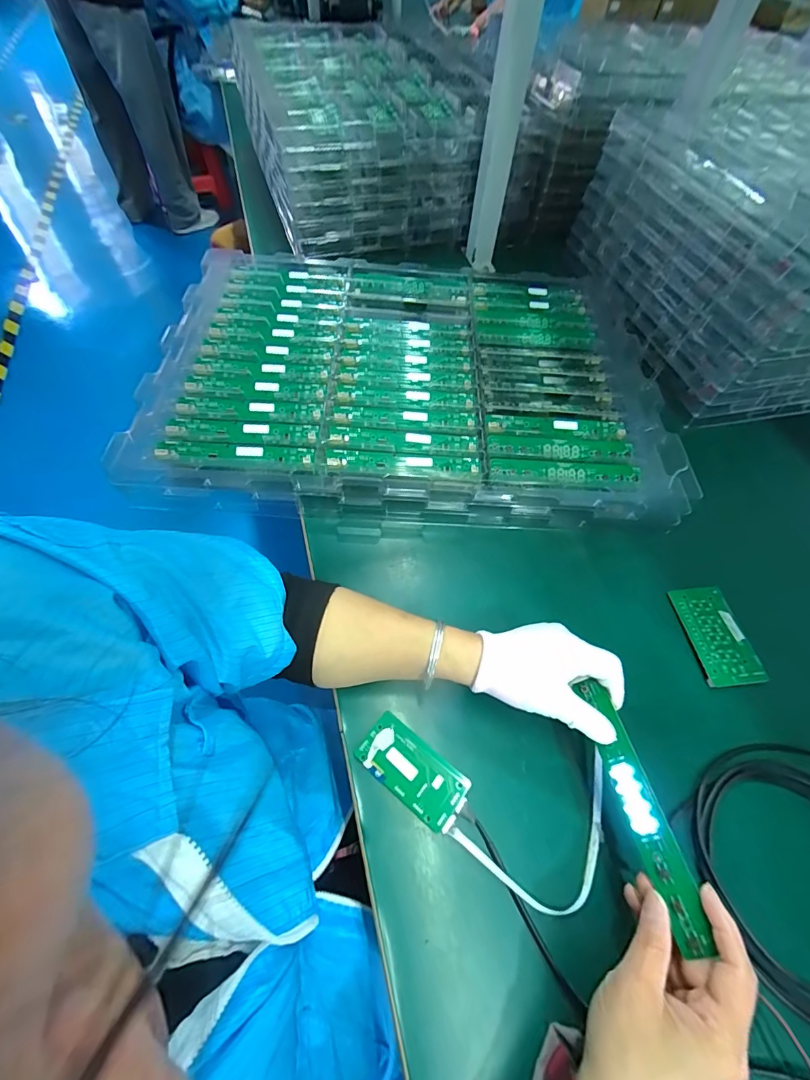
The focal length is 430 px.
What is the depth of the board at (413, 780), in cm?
37.9
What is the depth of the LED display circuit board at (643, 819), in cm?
32.8
